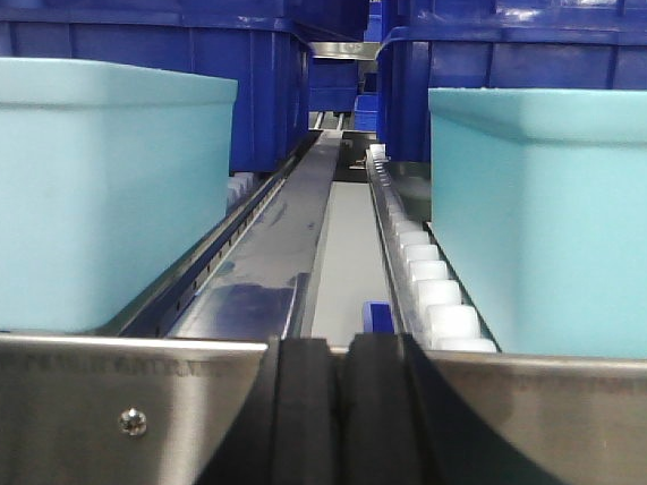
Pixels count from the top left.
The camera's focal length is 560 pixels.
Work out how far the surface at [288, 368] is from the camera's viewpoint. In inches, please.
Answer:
roughly 4.0 inches
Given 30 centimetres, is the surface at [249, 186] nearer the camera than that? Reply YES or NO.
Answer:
NO
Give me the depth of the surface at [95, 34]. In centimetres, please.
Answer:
roughly 56.6 centimetres
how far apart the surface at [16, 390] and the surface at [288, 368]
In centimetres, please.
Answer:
roughly 13.5 centimetres
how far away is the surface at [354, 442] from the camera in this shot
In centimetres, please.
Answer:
roughly 8.4 centimetres
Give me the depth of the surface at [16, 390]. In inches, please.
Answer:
roughly 7.6 inches
